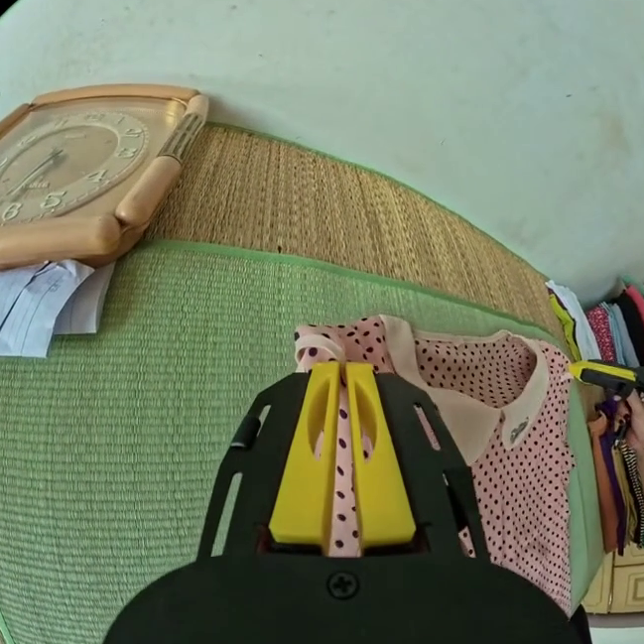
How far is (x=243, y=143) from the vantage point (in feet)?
1.324

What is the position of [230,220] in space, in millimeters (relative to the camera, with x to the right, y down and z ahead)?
(-108, -122, 317)

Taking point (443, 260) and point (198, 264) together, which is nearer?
point (198, 264)

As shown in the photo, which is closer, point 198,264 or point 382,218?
point 198,264

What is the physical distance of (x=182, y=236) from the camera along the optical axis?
0.282m

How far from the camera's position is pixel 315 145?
46.7 cm

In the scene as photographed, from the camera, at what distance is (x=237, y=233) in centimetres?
31.3

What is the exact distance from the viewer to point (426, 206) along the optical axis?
0.538 metres

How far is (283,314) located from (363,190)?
305mm

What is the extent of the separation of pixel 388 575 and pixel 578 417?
81.5 centimetres

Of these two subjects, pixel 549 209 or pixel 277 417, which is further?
pixel 549 209

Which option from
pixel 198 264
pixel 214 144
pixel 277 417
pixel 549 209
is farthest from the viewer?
pixel 549 209

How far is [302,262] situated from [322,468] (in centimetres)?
27.8

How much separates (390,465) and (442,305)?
1.241ft

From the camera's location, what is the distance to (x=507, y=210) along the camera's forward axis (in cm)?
57.1

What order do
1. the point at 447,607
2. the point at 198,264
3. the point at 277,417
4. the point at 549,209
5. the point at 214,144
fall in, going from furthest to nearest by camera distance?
the point at 549,209
the point at 214,144
the point at 198,264
the point at 277,417
the point at 447,607

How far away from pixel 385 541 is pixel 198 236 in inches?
12.54

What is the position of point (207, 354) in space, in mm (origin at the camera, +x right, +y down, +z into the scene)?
(-102, 26, 238)

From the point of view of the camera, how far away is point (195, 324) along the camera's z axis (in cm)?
24.6

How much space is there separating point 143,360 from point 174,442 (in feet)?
0.242

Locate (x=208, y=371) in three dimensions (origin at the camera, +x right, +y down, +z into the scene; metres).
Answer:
(-0.099, 0.040, 0.231)

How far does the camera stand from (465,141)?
1.437 feet

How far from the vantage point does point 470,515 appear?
0.180 feet
